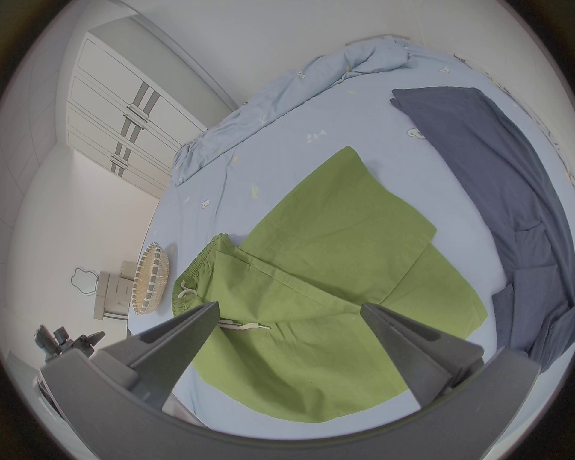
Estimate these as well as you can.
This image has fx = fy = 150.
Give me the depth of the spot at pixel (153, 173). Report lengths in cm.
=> Approximately 139.4 centimeters.
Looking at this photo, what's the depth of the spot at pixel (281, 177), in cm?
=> Approximately 33.6 centimeters.
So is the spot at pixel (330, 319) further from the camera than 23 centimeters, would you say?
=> No.
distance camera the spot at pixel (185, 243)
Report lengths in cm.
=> Approximately 46.0 centimeters.
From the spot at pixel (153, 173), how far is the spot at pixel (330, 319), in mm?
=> Approximately 2161 millimeters.
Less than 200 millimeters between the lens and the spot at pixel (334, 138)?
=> No.
